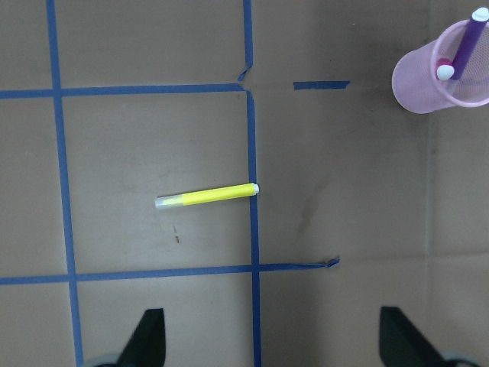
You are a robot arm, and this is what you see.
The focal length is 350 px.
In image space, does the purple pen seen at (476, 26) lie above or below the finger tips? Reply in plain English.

The purple pen seen at (476, 26) appears above the finger tips in the picture.

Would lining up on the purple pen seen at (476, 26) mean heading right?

yep

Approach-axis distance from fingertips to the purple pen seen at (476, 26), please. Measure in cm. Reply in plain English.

Along the tool axis, the purple pen seen at (476, 26) sits beyond the tool tip by 20.9 centimetres.

